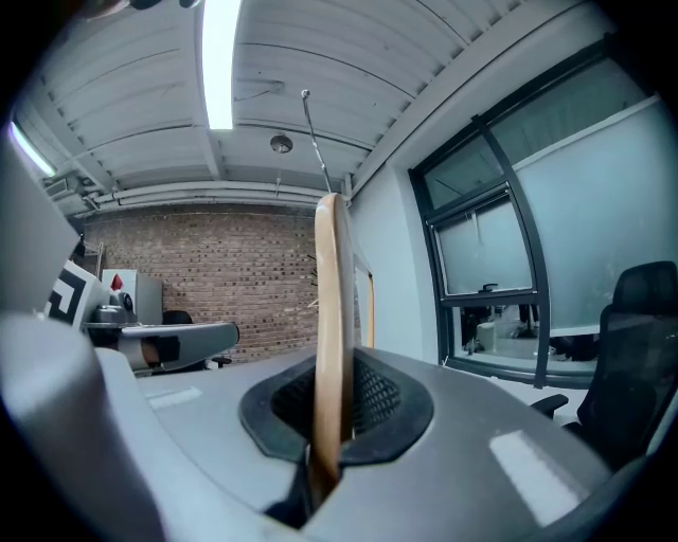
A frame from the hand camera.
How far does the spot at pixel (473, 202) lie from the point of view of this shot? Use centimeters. ~101.7 cm
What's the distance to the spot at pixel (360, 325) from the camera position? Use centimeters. ~225.3 cm
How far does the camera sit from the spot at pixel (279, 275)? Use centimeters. ~194.6 cm
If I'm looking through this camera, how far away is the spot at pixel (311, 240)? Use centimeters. ~220.3 cm
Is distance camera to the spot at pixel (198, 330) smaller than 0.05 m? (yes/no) no
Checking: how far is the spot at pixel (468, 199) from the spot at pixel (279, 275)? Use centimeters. ~213.8 cm
